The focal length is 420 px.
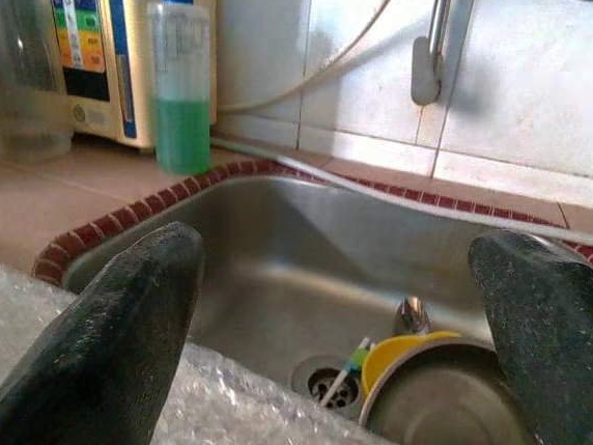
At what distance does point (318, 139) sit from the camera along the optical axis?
578 mm

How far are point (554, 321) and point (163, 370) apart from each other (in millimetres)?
69

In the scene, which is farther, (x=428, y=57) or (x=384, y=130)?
(x=384, y=130)

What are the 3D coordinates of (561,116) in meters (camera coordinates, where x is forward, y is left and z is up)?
(0.463, -0.297, 0.119)

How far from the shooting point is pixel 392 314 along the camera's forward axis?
50.5cm

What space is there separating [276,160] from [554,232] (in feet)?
1.041

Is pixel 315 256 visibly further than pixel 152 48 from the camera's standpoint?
Yes

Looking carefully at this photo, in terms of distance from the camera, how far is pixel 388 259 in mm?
502

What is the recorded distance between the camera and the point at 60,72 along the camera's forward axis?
0.476 metres

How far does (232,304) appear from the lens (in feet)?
1.664

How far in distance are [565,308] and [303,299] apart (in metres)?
0.470

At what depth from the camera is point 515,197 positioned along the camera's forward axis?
0.495 m

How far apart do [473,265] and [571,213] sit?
445 millimetres

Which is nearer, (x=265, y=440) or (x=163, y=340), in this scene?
(x=163, y=340)

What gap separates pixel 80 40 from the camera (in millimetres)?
453

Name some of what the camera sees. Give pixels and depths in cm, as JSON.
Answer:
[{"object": "matt grey metal bowl", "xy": [457, 413], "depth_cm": 31.9}]

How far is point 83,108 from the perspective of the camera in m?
0.487

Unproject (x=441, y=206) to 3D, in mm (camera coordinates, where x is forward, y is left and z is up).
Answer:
(461, -160, 17)
